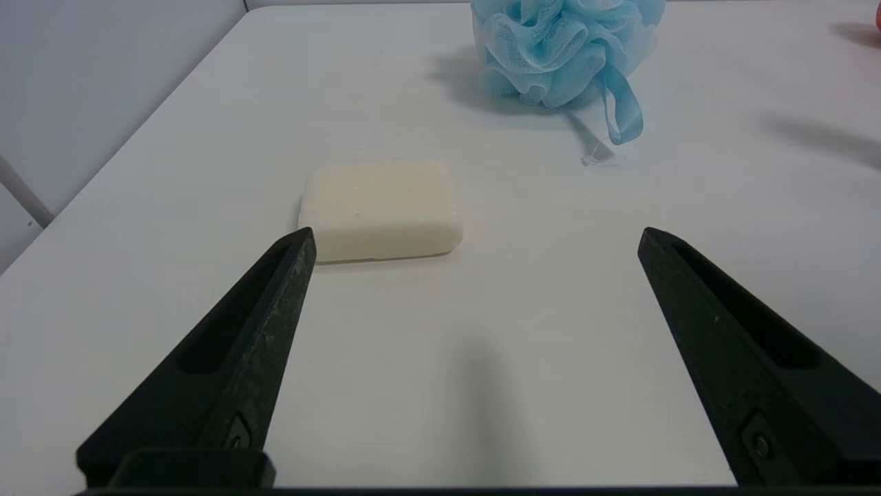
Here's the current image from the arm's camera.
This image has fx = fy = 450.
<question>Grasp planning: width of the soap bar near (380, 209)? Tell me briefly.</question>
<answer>Roughly 8.3 cm.</answer>
